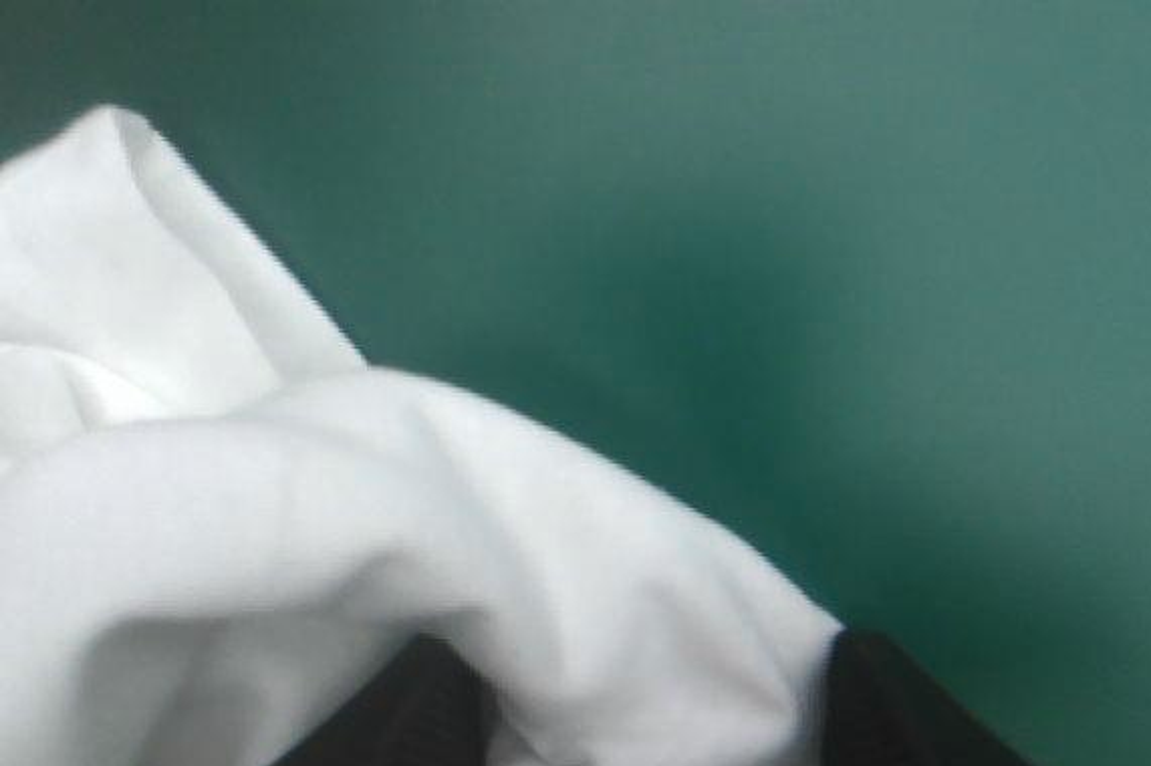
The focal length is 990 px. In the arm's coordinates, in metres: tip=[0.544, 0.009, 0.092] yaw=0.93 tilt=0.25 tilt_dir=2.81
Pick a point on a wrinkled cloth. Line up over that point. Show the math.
Wrinkled cloth: pixel (244, 508)
Going straight down, the gripper lands at: (654, 698)
Offset right in the image ≈ -0.039 m
Offset up in the image ≈ 0.027 m
Image right, in the arm's axes = (cos(yaw), sin(yaw)) = (cos(0.93), sin(0.93)) = (0.598, 0.802)
Image up, in the arm's axes = (-sin(yaw), cos(yaw)) = (-0.802, 0.598)
Move = offset right · image right + offset up · image up = -0.039 · (0.598, 0.802) + 0.027 · (-0.802, 0.598) = (-0.045, -0.015) m
New position = tip + move = (0.544, 0.009) + (-0.045, -0.015) = (0.499, -0.006) m
Length of the move = √((-0.045)² + (-0.015)²) = 0.047 m
Lined up to begin with (within 0.02 m)? 0.047 ≥ 0.02, so no
